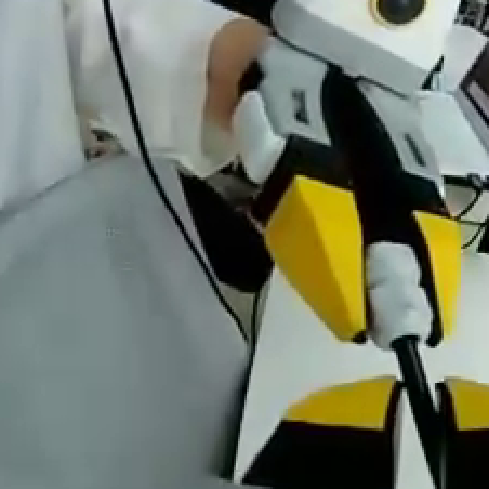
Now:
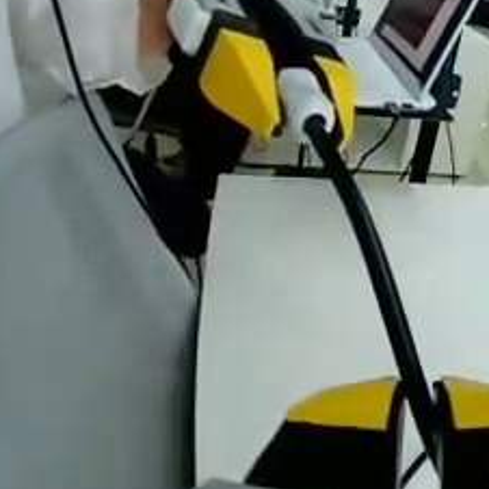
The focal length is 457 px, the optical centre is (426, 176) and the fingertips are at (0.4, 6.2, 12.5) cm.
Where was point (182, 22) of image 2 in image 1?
[249, 141]
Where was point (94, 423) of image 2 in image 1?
[130, 483]
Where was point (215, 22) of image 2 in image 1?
[289, 154]
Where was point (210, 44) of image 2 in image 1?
[281, 187]
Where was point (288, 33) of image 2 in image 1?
[383, 166]
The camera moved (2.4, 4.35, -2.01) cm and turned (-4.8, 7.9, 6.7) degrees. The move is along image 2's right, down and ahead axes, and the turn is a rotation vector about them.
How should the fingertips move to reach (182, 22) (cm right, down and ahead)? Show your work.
Match in image 1: (249, 141)
Lens distortion: too large to triangulate
Depth ≈ 16.4 cm
Right of the camera ≈ -10.2 cm
Down from the camera ≈ -6.5 cm
From the fingertips = (right, down, depth) - fingertips = (-10.2, -6.5, 16.4) - (0.4, 6.2, 12.5) = (-10.6, -12.7, 3.9) cm
Would closing now pinch that exact spot? no
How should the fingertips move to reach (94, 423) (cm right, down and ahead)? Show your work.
Match in image 1: (130, 483)
Lens distortion: too large to triangulate
Depth ≈ 20.6 cm
Right of the camera ≈ -21.7 cm
Down from the camera ≈ 16.1 cm
From the fingertips = (right, down, depth) - fingertips = (-21.7, 16.1, 20.6) - (0.4, 6.2, 12.5) = (-22.1, 9.9, 8.1) cm
Would closing now pinch that exact spot? no
